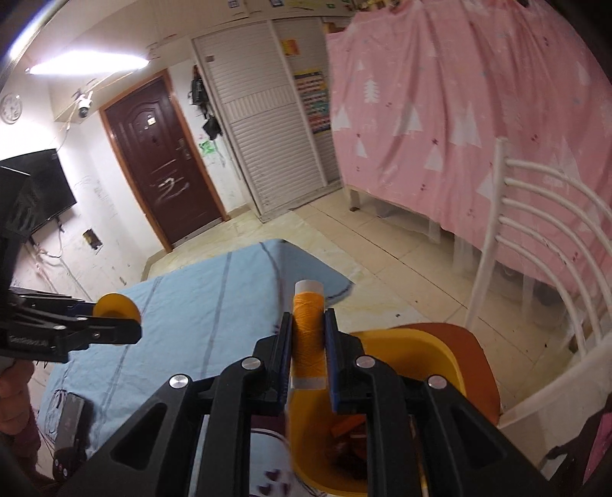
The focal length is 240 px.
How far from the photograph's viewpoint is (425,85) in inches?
32.39

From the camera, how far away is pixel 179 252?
2.408m

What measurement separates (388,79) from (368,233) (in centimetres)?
106.8

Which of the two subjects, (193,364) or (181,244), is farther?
(181,244)

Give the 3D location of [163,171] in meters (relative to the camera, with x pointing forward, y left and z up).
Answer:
(2.144, 1.613, 1.001)

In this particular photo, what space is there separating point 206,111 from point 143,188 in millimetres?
1174

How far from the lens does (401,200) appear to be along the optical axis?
4.342 ft

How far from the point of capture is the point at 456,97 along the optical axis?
2.376ft

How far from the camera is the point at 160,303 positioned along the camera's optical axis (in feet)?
1.038

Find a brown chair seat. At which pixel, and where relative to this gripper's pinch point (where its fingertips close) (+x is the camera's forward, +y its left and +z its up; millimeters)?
(471, 344), offset (294, -379, -157)

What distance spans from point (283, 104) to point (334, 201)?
107.3cm

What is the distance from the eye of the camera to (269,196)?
219.1 centimetres

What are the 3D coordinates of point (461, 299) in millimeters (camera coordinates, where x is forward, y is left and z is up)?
(974, -766, -192)

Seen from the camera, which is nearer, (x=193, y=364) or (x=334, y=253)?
(x=193, y=364)

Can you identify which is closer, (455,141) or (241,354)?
(241,354)

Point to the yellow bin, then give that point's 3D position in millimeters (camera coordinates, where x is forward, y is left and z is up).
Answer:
(413,351), at (294, -152, -130)

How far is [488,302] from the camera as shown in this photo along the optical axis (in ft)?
2.911

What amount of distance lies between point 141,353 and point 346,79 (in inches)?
69.07

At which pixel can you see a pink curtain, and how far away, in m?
(459, 95), 0.706 m

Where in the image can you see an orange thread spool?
(308,336)

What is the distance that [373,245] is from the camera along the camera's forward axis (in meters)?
1.521
